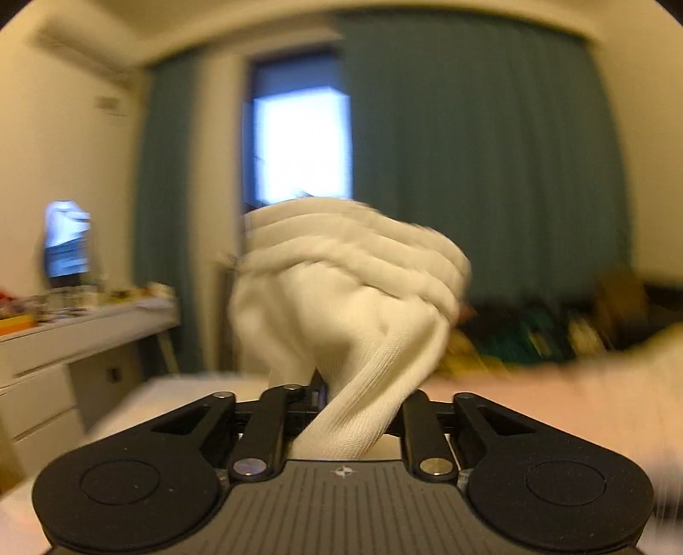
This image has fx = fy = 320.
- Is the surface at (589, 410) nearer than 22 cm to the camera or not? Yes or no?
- No
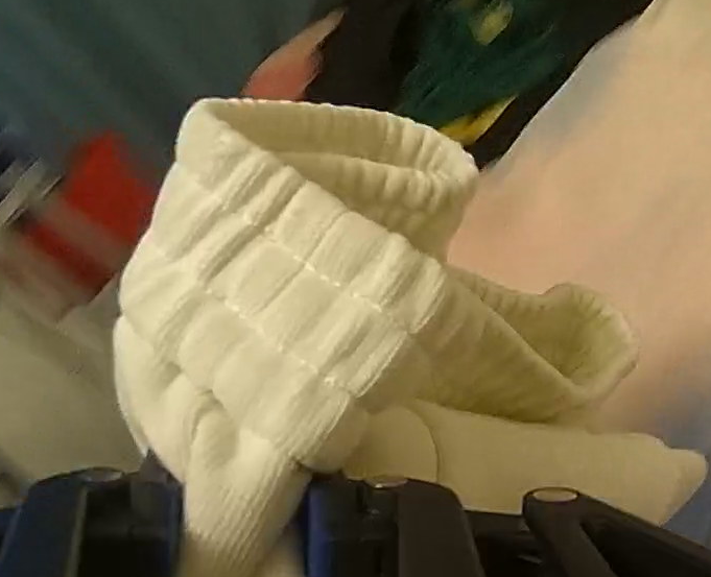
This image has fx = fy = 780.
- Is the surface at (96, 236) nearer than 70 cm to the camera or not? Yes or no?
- No
